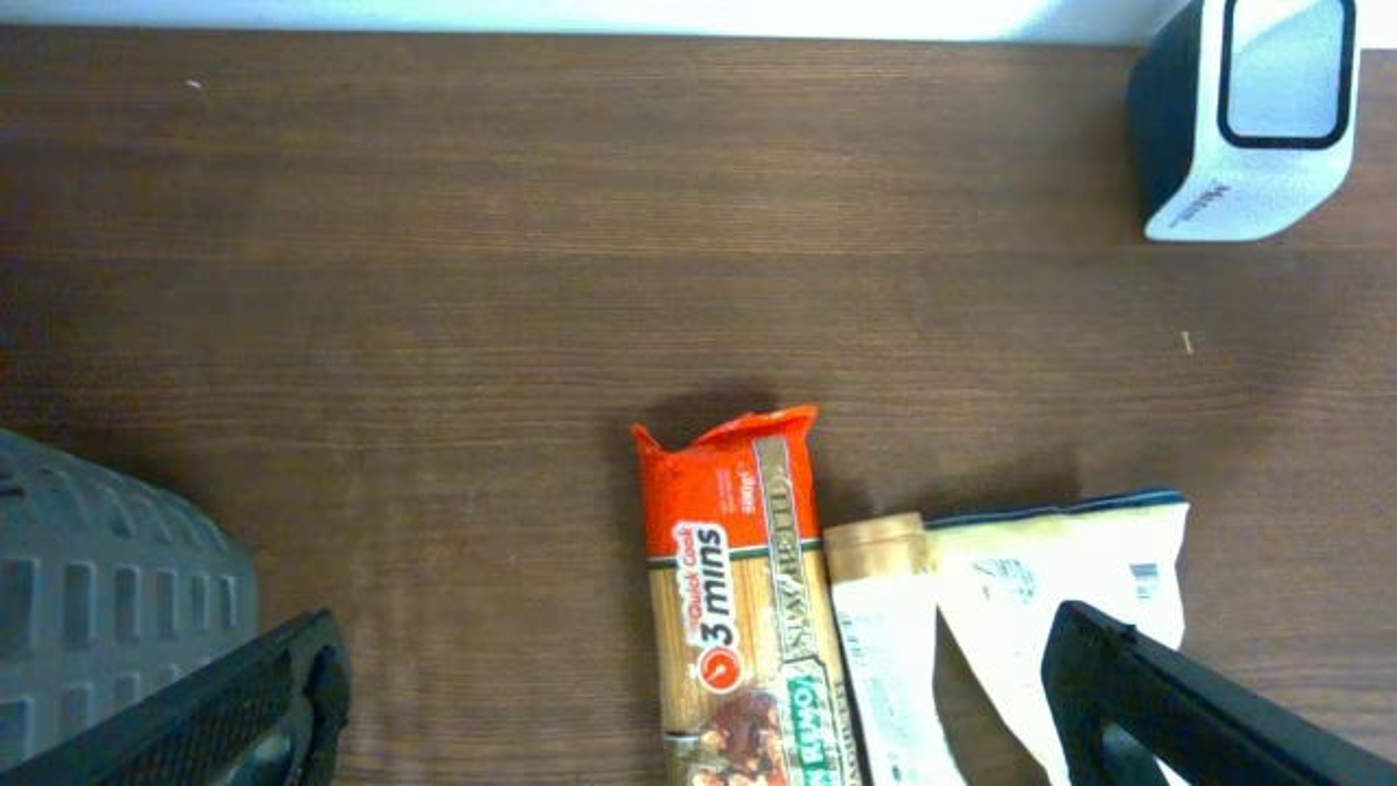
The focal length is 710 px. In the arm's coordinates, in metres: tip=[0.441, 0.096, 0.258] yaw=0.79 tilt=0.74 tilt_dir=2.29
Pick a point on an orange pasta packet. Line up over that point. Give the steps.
Orange pasta packet: at (754, 697)
Going straight down, the gripper lands at: (665, 610)
Error right in the picture ≈ 0.040 m
Error up in the picture ≈ -0.036 m
Picture right, in the arm's axes = (cos(yaw), sin(yaw)) = (cos(0.79), sin(0.79)) = (0.704, 0.710)
Picture up, in the arm's axes = (-sin(yaw), cos(yaw)) = (-0.710, 0.704)
Move = error right * picture right + error up * picture up = 0.040 * (0.704, 0.710) + (-0.036) * (-0.710, 0.704) = (0.054, 0.003) m
Target = tip + move = (0.441, 0.096) + (0.054, 0.003) = (0.495, 0.099) m
Distance to move = sqrt(0.054^2 + 0.003^2) = 0.054 m
Lined up already (within 0.02 m)? 0.054 >= 0.02, so no
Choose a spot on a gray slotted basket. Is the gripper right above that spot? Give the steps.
Gray slotted basket: at (127, 581)
Going straight down, the gripper lands at: (665, 610)
Error right in the picture ≈ -0.182 m
Error up in the picture ≈ 0.009 m
Picture right, in the arm's axes = (cos(yaw), sin(yaw)) = (cos(0.79), sin(0.79)) = (0.704, 0.710)
Picture up, in the arm's axes = (-sin(yaw), cos(yaw)) = (-0.710, 0.704)
Move = error right * picture right + error up * picture up = -0.182 * (0.704, 0.710) + 0.009 * (-0.710, 0.704) = (-0.135, -0.123) m
Target = tip + move = (0.441, 0.096) + (-0.135, -0.123) = (0.306, -0.027) m
Distance to move = sqrt((-0.135)^2 + (-0.123)^2) = 0.183 m
Lined up (within 0.02 m)? 0.183 >= 0.02, so no
